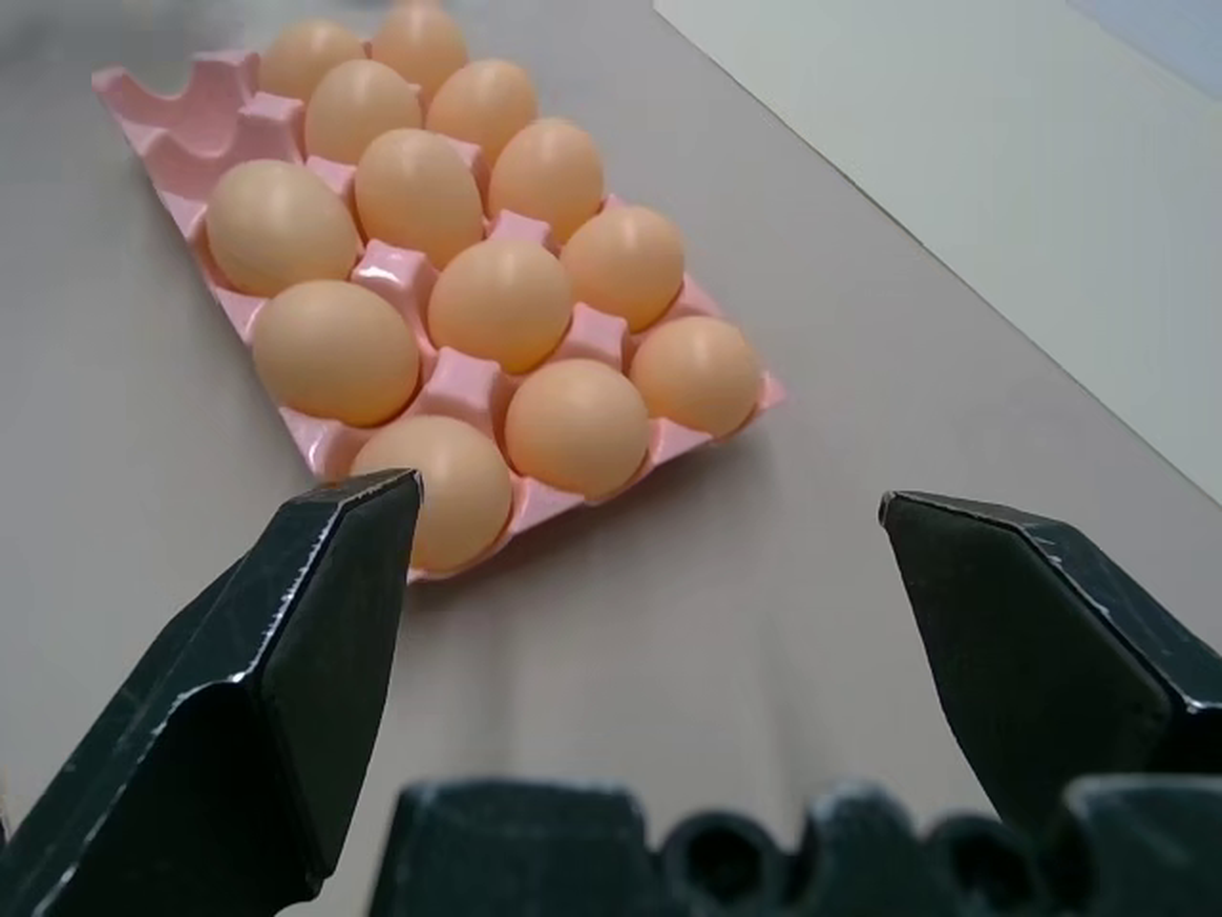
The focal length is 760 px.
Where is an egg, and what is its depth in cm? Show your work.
Location: (468, 491)
Endpoints: (399, 421), (483, 551)
Size in pixels = sqrt((483 - 399)^2 + (551 - 421)^2) = 155 px
Actual size ≈ 4.0 cm
Depth = focal length * actual size / size in pixels = 760 * 4.0 / 155 = 19.6 cm
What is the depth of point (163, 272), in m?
0.258
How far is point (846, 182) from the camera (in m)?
0.380
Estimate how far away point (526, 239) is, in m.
0.227
